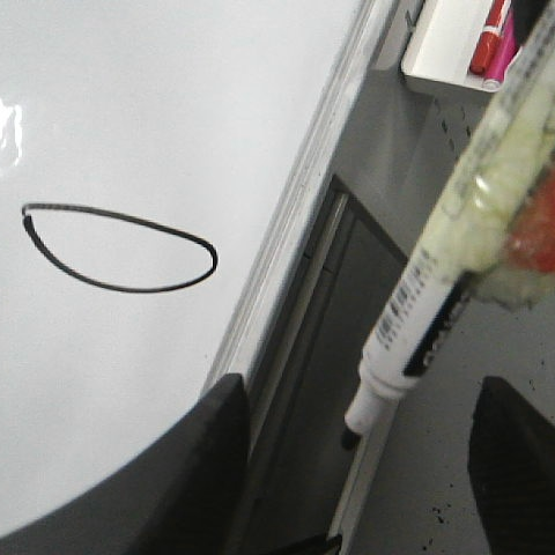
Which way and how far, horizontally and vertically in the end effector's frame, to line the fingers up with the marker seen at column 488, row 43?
10.5 centimetres to the right / 6.9 centimetres up
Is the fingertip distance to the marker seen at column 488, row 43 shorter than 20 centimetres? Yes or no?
no
